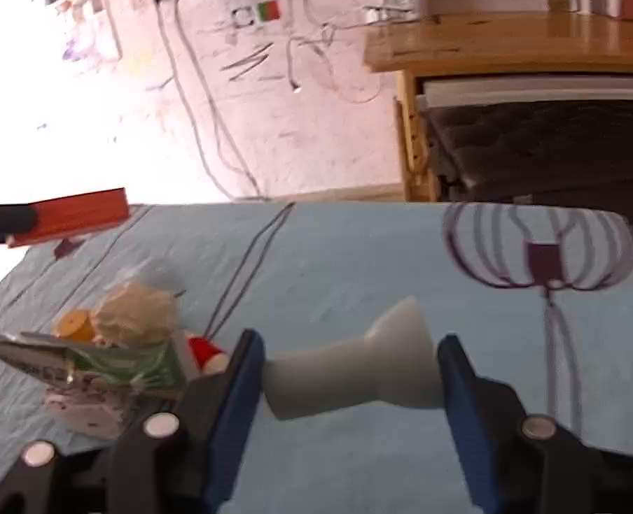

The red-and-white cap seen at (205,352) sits 23 centimetres from the camera.
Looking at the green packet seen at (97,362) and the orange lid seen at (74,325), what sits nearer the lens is the green packet.
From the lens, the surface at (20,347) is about 22 centimetres away.
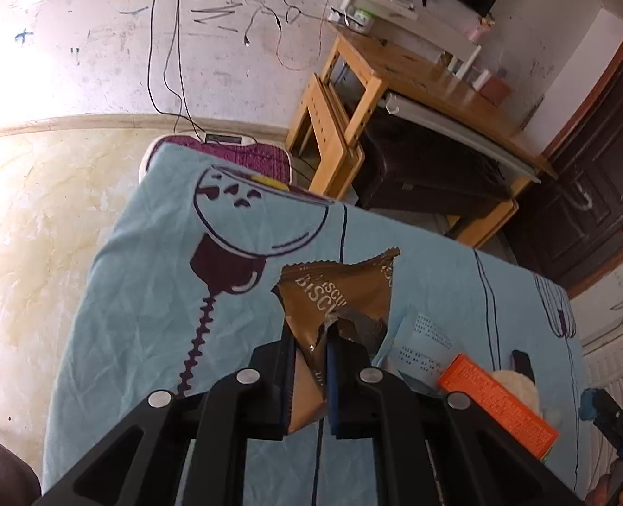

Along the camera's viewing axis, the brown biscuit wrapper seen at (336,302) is 11 centimetres out.
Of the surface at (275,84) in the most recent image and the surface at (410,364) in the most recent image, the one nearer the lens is the surface at (410,364) in the most recent image.
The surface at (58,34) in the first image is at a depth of 144 centimetres.
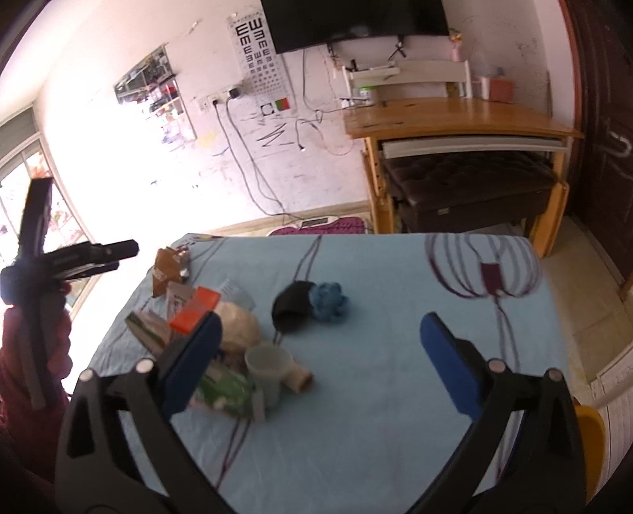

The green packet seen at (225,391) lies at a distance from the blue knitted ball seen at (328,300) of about 12 centimetres.
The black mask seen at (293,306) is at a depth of 22 centimetres.
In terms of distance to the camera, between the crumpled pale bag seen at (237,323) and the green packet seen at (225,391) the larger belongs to the crumpled pale bag.
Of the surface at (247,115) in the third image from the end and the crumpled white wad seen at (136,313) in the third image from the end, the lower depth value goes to the crumpled white wad seen at (136,313) in the third image from the end.
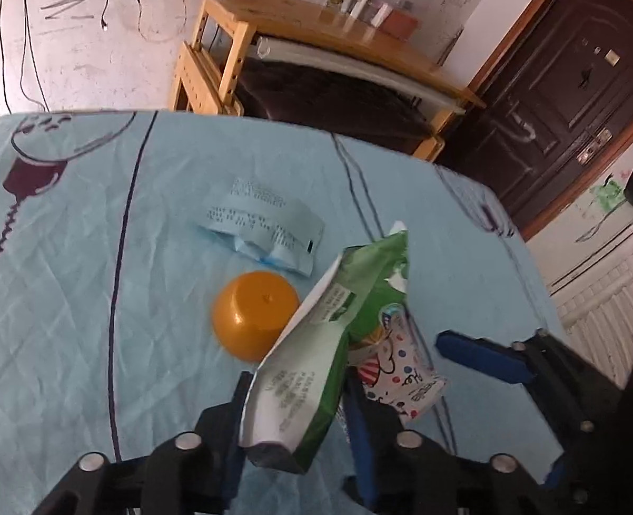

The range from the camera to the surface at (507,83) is 147 centimetres.
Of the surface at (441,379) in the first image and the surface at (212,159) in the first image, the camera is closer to the surface at (441,379) in the first image.
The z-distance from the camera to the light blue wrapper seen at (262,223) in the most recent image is 18 centimetres.
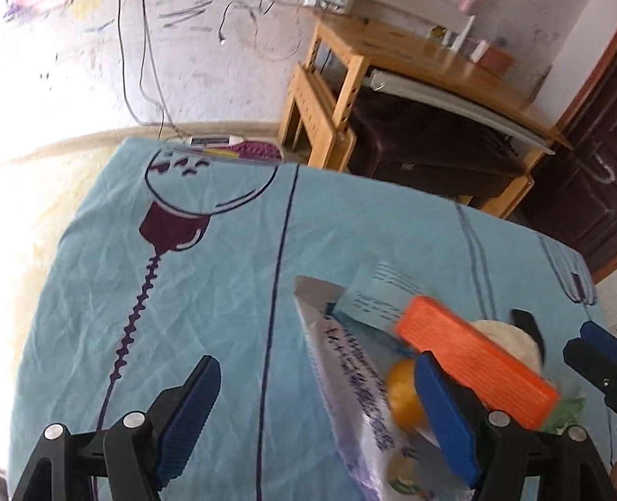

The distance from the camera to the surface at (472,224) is 26 centimetres.
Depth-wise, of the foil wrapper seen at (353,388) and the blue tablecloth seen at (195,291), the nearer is the foil wrapper.
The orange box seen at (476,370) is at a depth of 12 centimetres.
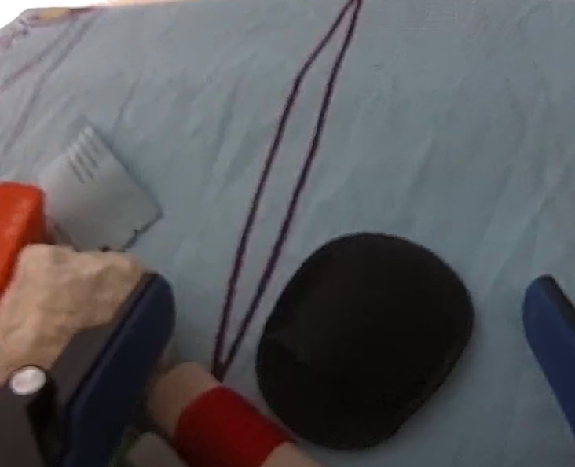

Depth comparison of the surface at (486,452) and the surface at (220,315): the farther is the surface at (220,315).
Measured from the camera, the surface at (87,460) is 7 centimetres away.
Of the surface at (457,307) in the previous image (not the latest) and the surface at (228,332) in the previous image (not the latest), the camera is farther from the surface at (457,307) in the previous image (not the latest).
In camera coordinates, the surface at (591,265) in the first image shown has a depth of 24 centimetres.
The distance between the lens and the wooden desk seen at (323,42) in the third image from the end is 75 centimetres.
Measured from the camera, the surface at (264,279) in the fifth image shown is 18 centimetres away.
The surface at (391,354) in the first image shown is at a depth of 11 centimetres.
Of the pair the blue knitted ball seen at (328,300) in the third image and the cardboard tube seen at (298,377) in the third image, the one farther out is the blue knitted ball.
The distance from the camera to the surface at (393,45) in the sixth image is 17 centimetres.
